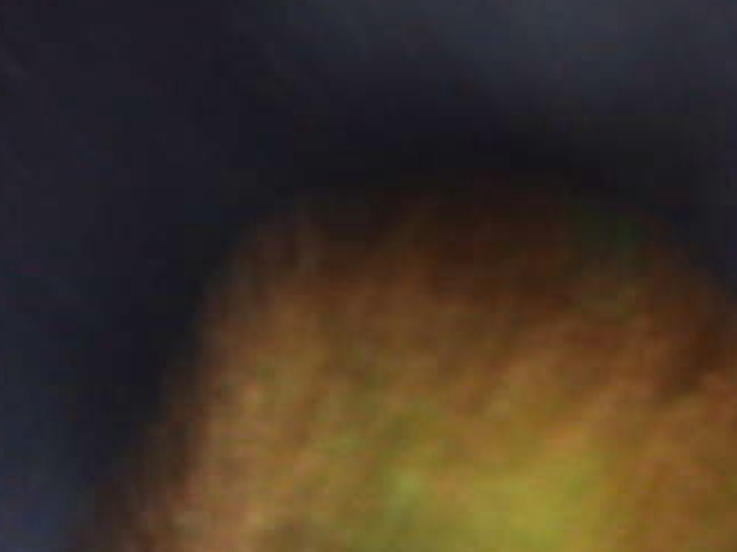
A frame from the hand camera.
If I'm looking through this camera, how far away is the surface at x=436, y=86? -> 10.0 cm
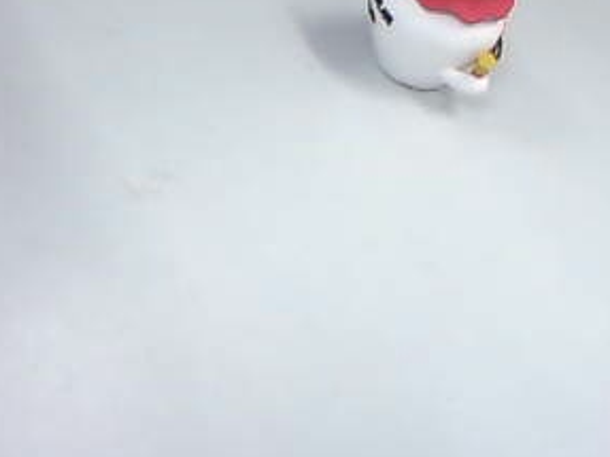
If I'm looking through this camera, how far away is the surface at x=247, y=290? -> 28.5 cm
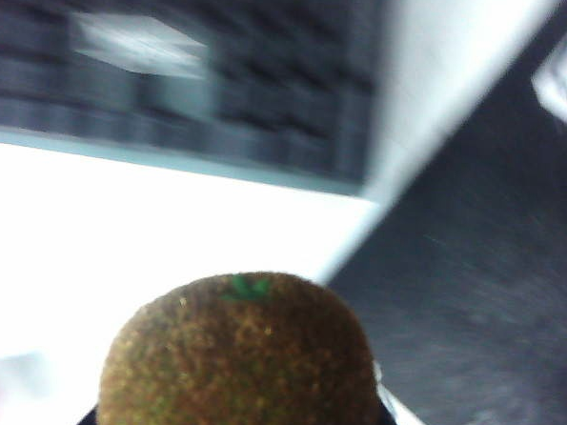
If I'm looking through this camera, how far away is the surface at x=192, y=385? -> 6.7 cm
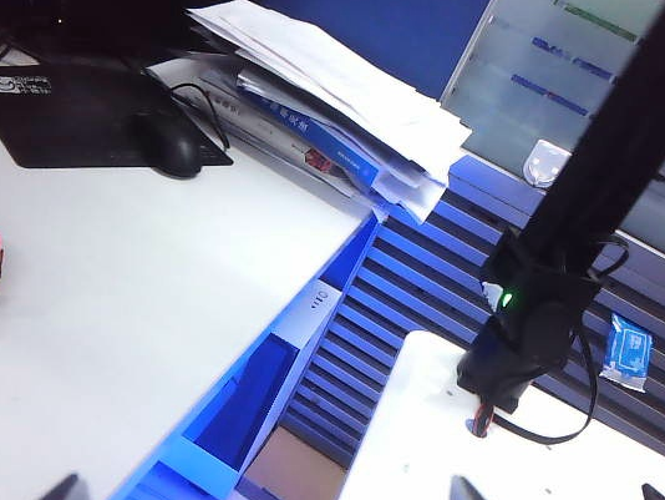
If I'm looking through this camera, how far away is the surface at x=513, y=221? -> 98.3 cm
